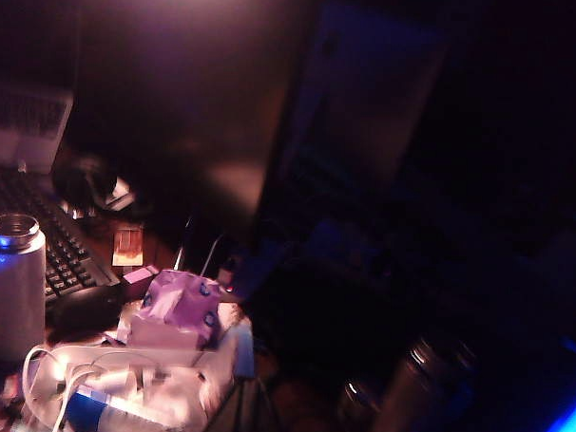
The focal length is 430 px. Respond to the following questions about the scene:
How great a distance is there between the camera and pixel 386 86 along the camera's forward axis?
107.5 centimetres

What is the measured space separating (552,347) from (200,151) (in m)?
0.670

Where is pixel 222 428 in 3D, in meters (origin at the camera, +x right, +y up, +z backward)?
(-0.012, -0.040, -0.081)

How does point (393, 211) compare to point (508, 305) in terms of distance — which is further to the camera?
point (393, 211)

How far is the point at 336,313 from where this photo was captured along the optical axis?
830mm

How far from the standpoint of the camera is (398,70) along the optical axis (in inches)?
41.39

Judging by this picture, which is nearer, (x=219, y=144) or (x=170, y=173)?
(x=219, y=144)

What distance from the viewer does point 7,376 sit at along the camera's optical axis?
555mm

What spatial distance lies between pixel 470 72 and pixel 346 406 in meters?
0.745

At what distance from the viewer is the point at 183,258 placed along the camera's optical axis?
83.8 cm

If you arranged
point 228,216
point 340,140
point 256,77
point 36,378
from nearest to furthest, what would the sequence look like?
point 36,378, point 256,77, point 228,216, point 340,140

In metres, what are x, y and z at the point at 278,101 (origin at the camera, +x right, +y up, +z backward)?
(-0.013, 0.161, -0.606)

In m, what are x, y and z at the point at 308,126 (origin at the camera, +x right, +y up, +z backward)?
(0.059, 0.259, -1.251)

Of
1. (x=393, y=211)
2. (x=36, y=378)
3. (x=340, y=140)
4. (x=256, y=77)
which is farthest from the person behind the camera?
(x=340, y=140)

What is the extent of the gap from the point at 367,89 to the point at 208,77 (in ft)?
1.773

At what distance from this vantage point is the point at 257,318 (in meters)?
0.756

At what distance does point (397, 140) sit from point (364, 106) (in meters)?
0.135

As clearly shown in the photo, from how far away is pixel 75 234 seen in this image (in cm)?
79.0

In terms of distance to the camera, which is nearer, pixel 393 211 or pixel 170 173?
pixel 170 173

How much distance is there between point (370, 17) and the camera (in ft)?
3.570

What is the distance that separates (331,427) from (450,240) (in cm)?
46.5

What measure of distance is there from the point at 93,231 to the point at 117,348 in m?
0.384

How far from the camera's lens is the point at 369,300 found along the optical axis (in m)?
0.893
